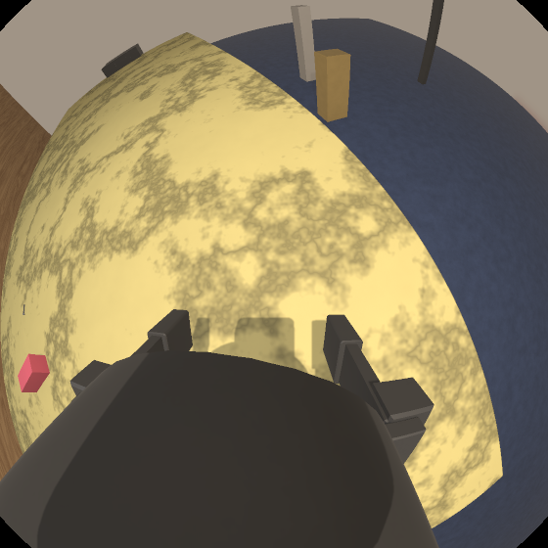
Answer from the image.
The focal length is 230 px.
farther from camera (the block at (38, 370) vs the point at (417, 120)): the point at (417, 120)
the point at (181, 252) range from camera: 20.3 cm
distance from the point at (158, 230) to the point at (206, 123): 17.3 cm
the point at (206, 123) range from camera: 26.2 cm
